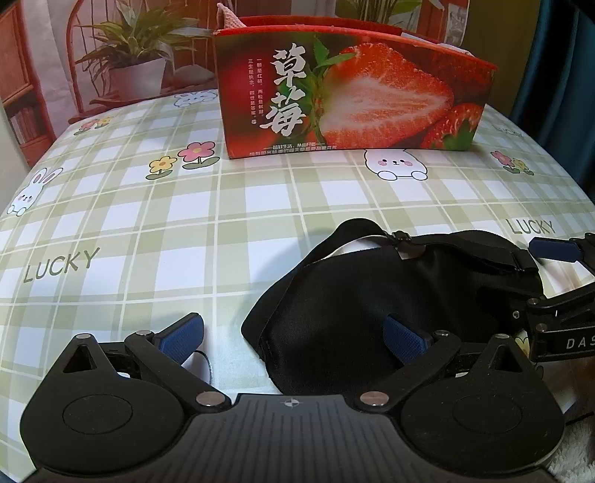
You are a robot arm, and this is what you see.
distance camera to the potted plant located at (134, 55) ... 38.3 cm
distant one of the checked tablecloth located at (156, 223), the spot at pixel (216, 94) ... the spot at pixel (216, 94)
depth reading for the spot at pixel (127, 223) ... 19.8 cm
